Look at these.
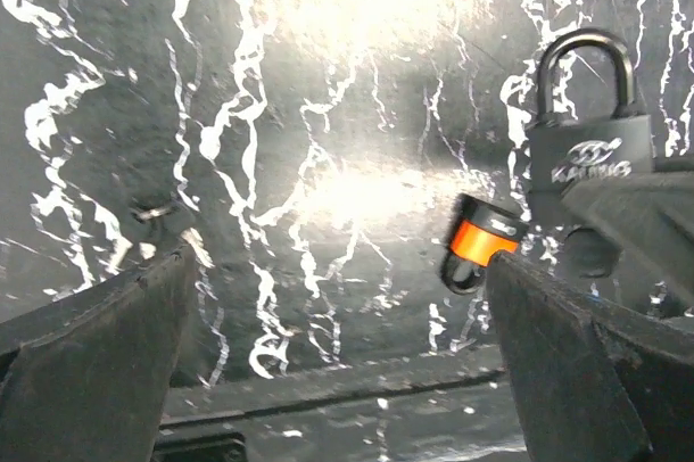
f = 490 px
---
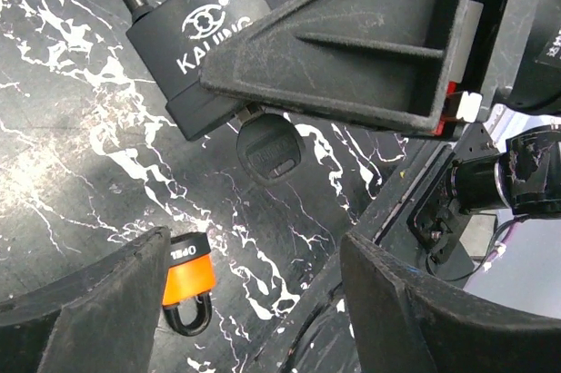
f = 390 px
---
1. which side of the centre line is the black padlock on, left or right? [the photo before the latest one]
right
